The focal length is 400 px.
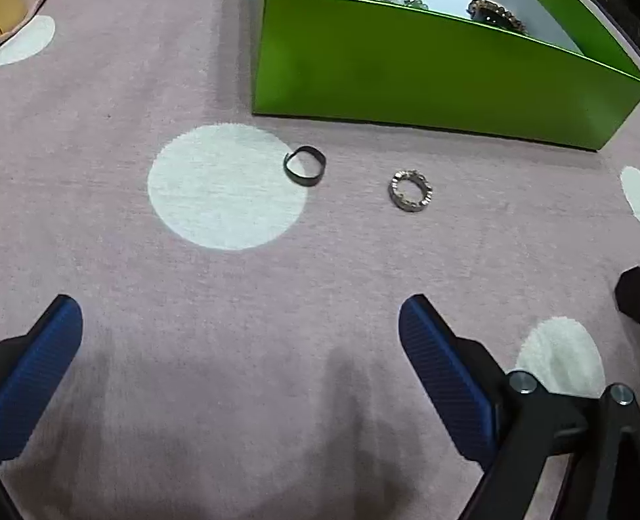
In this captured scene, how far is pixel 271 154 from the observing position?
186 millimetres

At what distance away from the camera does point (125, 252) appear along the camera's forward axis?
149 millimetres

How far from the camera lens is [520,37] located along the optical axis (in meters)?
0.16

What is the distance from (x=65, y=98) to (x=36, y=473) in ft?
0.61

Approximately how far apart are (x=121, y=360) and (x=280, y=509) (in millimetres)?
80

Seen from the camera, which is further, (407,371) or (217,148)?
(217,148)

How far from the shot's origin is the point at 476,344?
0.10 metres

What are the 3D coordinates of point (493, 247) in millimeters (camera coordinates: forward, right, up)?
(195, 89, 3)

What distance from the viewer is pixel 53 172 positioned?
0.15m

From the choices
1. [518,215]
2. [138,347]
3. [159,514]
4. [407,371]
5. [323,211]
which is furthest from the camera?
[518,215]

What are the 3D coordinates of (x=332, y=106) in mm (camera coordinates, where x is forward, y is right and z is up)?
(194, 8, 77)

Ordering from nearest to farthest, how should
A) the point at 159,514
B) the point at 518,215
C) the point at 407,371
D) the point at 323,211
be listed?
the point at 159,514, the point at 407,371, the point at 323,211, the point at 518,215

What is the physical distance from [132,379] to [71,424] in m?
0.03

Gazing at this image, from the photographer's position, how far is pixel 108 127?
171 mm

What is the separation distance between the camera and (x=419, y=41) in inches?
6.31

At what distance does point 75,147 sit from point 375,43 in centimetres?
15.1

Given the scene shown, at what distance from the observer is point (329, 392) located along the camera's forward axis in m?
0.15

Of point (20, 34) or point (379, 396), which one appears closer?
point (379, 396)

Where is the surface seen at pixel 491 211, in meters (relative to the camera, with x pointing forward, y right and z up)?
(0.204, 0.094, 0.022)

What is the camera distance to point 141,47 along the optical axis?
0.20 m

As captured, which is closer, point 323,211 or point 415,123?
point 323,211

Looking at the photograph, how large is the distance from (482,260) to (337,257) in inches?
2.97

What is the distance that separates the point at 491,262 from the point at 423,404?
3.10 inches
